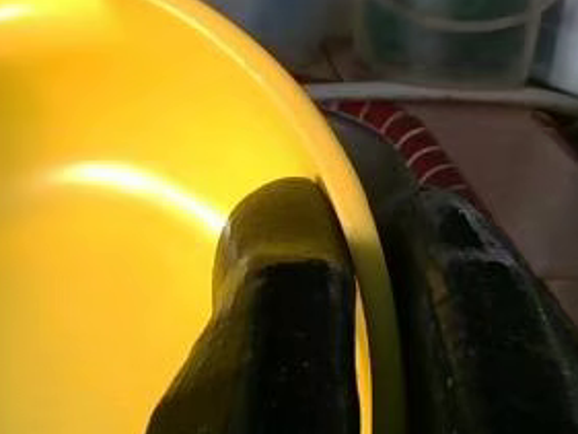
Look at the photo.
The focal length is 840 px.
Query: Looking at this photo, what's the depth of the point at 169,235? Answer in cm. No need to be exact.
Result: 14
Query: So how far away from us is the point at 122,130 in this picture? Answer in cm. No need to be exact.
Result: 13
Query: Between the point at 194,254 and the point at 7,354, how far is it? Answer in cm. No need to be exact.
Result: 4
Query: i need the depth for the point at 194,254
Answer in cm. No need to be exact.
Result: 13
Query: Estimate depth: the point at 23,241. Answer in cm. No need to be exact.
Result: 14
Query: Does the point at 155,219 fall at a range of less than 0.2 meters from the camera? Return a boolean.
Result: true
